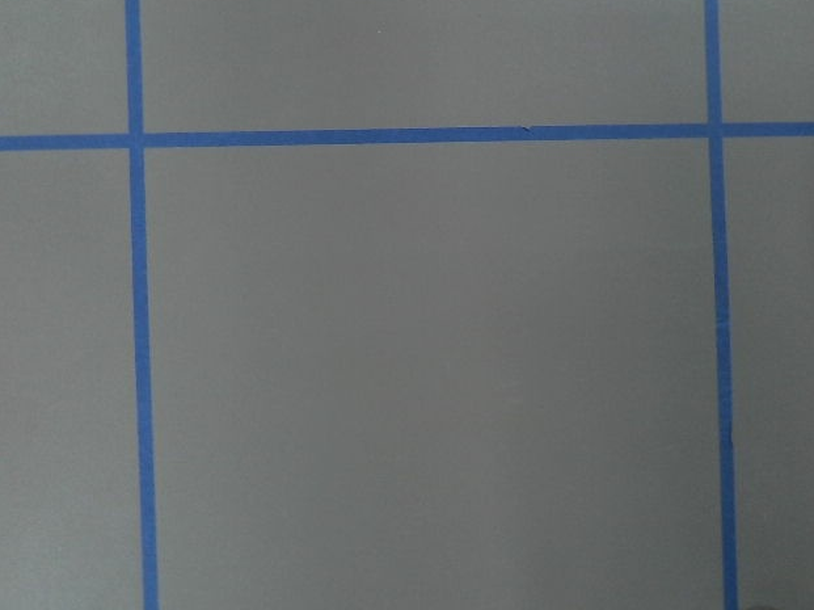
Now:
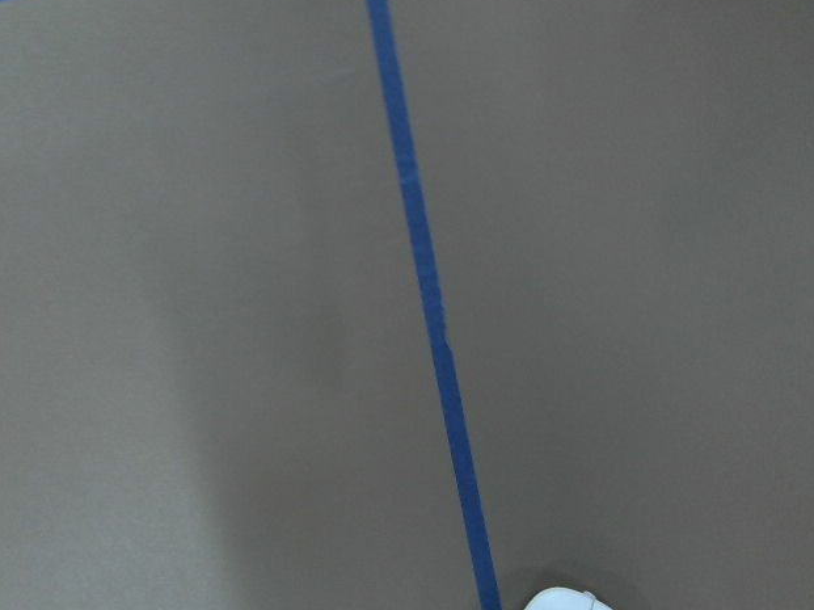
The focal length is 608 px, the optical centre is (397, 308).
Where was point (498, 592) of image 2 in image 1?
out of view
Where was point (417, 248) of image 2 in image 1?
[717, 372]
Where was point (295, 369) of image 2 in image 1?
[617, 443]
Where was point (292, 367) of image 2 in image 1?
[615, 442]
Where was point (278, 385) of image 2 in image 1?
[602, 453]
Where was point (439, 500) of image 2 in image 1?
[702, 551]
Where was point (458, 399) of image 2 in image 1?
[727, 480]
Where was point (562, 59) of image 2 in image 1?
out of view
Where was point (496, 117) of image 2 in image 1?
[781, 296]
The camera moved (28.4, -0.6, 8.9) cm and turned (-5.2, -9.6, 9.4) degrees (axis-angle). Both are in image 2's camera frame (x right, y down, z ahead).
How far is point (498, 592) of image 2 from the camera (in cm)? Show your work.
Same point in image 1: out of view, so can't triangulate
Depth ≈ 30.5 cm
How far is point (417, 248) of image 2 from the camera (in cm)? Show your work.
Same point in image 1: (717, 372)
Lens distortion: small
With the camera's turn undone = (717, 372) rotated by (5.2, 9.6, -9.4) degrees = (863, 253)
Shift in x = 863 - 417 = 446 px
Pixels from centre = 863 - 397 = 466 px
Depth = (focal length · move right - pixels from centre · move ahead) / shift = (608 · 28.4 - 466 · 8.9) / 446 = (17267.2 - 4147.4) / 446 = 13119.8 / 446 = 29.4 cm
